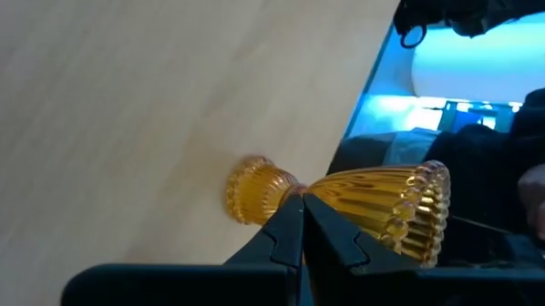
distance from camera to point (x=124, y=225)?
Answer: Roughly 11.6 cm.
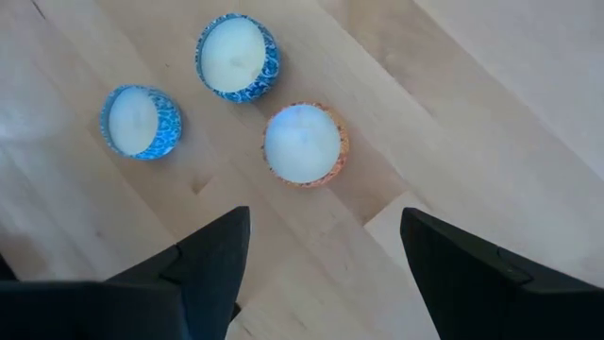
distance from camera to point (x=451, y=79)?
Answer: Roughly 22.1 cm.
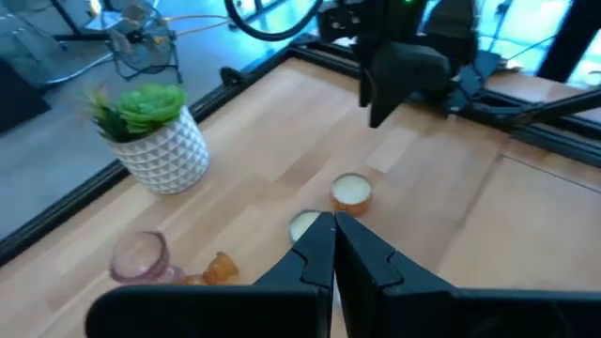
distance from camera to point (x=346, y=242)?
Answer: Roughly 8.1 cm.
